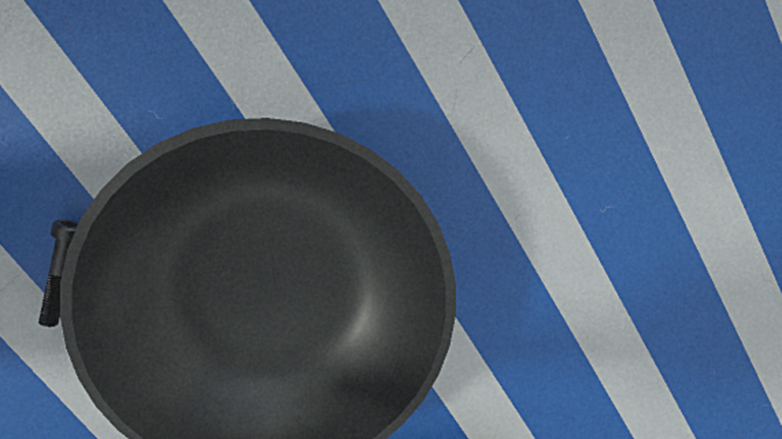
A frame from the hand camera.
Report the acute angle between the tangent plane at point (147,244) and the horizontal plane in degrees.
44
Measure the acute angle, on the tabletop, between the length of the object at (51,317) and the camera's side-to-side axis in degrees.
71
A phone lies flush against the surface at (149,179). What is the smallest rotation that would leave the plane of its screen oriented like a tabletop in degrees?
61
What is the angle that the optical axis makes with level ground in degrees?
73
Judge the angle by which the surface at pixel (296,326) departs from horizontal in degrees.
0
